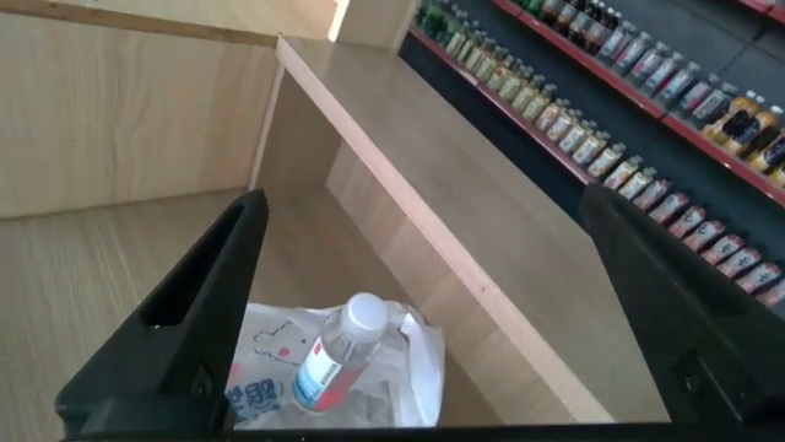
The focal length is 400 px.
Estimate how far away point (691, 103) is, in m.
1.636
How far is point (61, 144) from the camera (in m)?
0.416
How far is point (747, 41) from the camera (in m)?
1.574
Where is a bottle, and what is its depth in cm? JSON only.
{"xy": [631, 55], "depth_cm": 175.9}
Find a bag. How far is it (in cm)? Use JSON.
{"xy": [394, 399], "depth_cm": 39.6}
